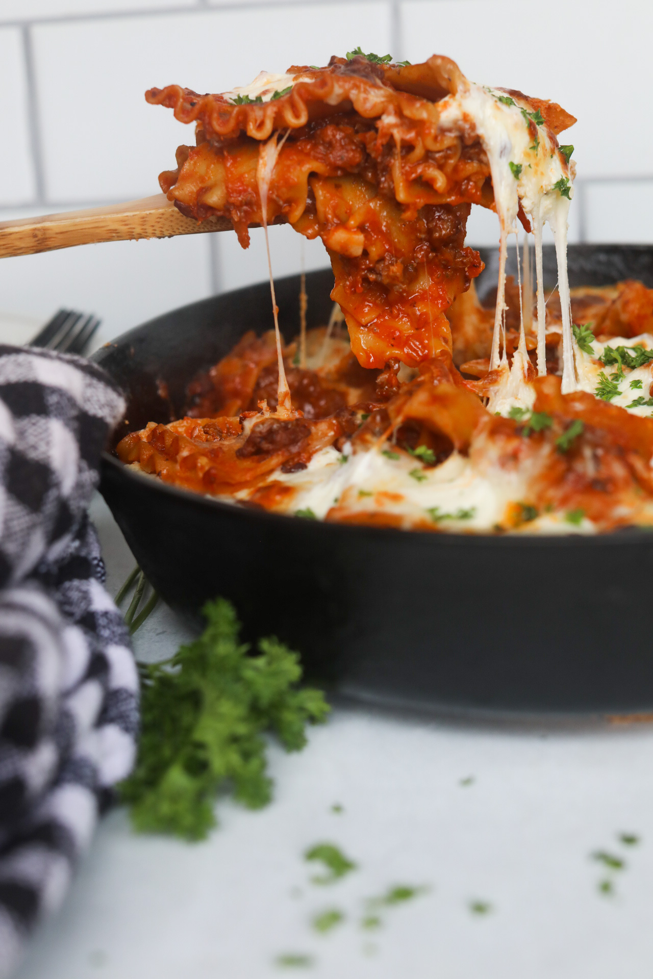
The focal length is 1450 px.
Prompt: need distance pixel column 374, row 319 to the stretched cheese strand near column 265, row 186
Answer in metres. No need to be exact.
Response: 0.05 metres

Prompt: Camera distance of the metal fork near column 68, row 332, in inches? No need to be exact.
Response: 21 inches

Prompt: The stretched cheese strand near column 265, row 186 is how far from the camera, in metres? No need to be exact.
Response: 0.40 metres

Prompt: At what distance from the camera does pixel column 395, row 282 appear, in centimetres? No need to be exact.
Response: 41 centimetres

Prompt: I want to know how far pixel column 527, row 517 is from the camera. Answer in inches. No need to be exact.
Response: 14 inches

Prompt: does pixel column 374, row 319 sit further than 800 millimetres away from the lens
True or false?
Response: false

